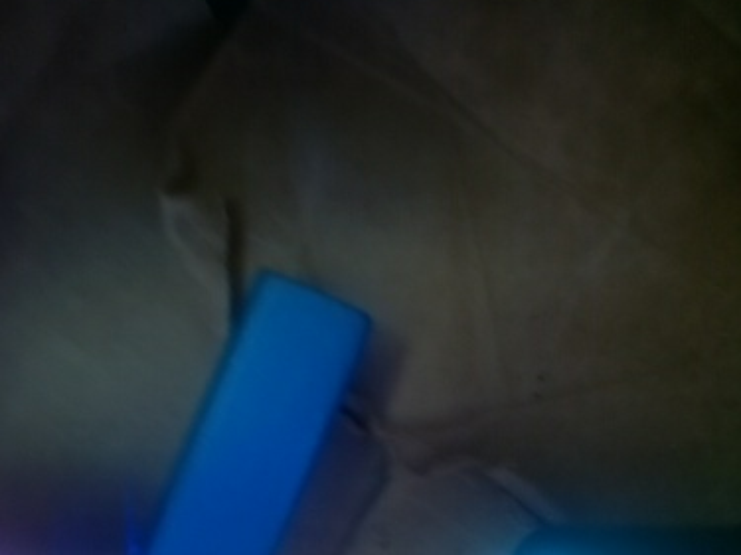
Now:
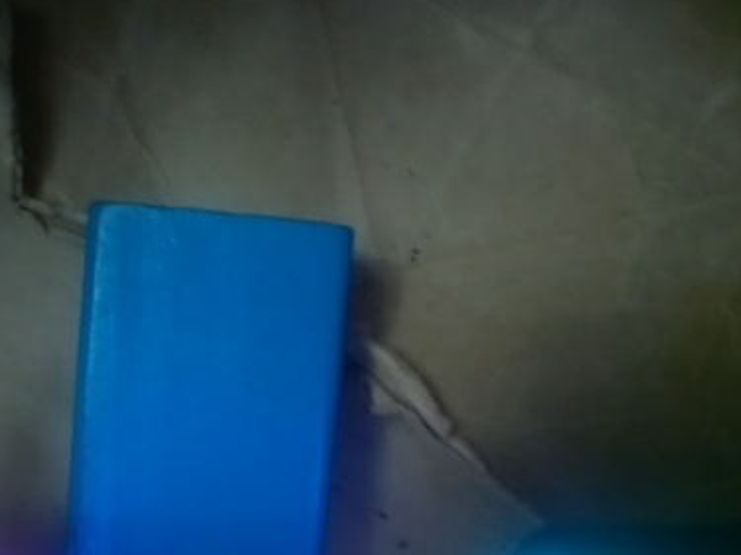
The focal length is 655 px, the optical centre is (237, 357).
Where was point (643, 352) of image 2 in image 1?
[707, 469]
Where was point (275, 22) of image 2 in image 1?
[428, 198]
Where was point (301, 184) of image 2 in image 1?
[448, 333]
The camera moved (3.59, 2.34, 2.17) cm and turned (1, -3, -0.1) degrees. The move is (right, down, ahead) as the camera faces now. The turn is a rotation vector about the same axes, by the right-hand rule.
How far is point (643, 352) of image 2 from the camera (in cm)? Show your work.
Match in image 1: (707, 469)
Lens distortion: too large to triangulate
Depth ~ 8.8 cm
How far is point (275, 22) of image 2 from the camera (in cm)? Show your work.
Match in image 1: (428, 198)
Lens distortion: small
Corrected for the turn = (428, 198) rotated by (-1, 3, 0.1) degrees = (465, 208)
Disparity in x = 465 - 275 = 190 px
Pixels from centre = 465 - 237 = 228 px
Depth = (focal length * move right - pixels from centre * move ahead) / disparity = (655 * 3.59 - 228 * 2.17) / 190 = (2351.45 - 494.76) / 190 = 1856.69 / 190 = 9.8 cm
